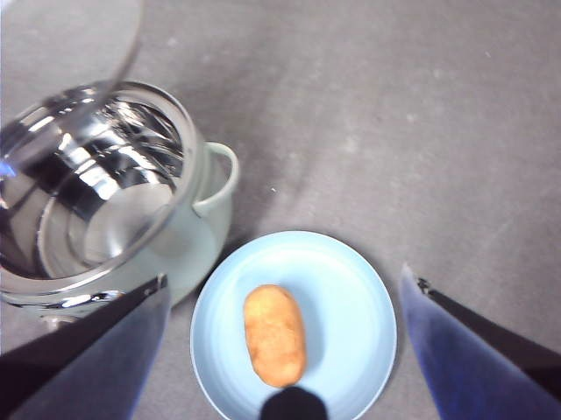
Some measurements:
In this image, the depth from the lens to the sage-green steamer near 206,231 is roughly 0.391 meters.
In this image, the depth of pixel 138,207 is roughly 0.498 meters.
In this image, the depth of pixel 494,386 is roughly 0.065 meters.
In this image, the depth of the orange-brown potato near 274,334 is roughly 0.355 meters.
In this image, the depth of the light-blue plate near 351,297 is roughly 0.412 meters.
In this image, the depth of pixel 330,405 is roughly 0.368 meters.
